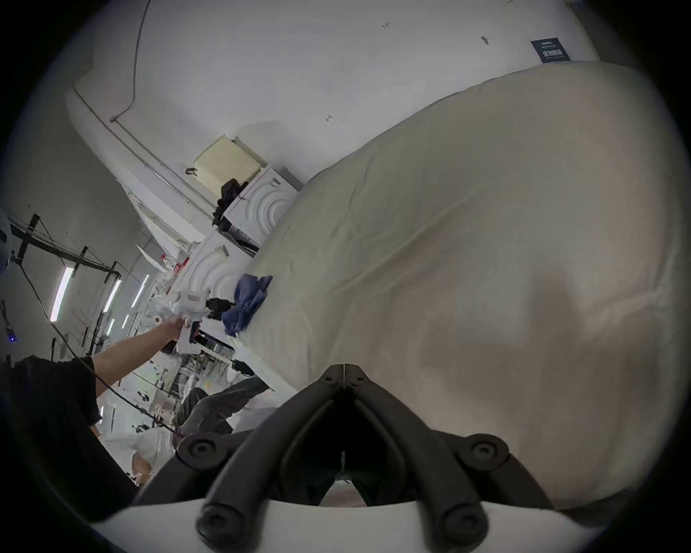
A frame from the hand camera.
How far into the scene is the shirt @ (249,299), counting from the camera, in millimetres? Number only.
556

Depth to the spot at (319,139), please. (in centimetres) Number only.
115.7

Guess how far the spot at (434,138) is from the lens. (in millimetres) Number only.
394

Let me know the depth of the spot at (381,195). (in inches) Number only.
15.7

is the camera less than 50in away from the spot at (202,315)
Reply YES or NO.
YES.

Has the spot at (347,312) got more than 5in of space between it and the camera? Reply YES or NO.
YES.

